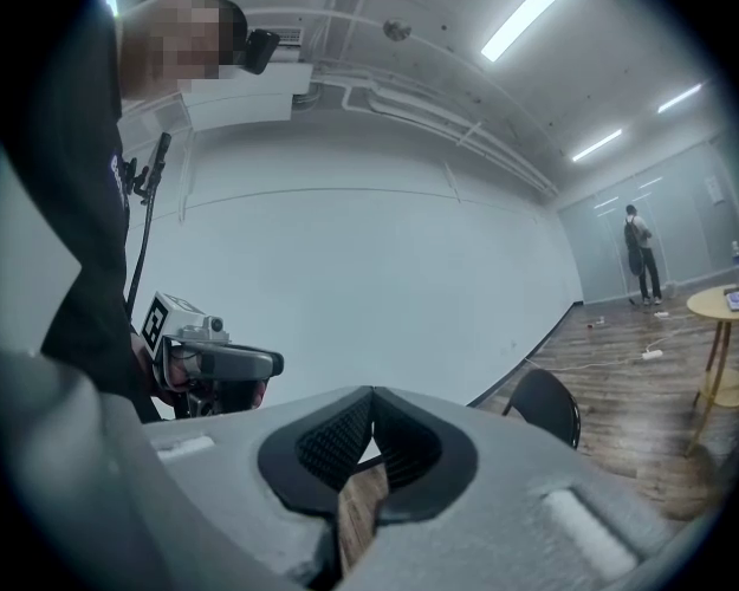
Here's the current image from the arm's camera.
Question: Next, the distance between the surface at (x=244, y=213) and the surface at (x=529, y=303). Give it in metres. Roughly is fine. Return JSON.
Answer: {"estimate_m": 3.2}

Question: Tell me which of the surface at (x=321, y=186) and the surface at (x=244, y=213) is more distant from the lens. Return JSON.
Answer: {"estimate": "surface at (x=321, y=186)"}

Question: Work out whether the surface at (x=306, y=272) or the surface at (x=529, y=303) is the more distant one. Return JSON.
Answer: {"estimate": "surface at (x=529, y=303)"}

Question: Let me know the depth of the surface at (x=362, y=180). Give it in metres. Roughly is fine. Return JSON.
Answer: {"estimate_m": 1.4}

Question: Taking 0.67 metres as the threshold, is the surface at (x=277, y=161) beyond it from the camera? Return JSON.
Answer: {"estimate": true}

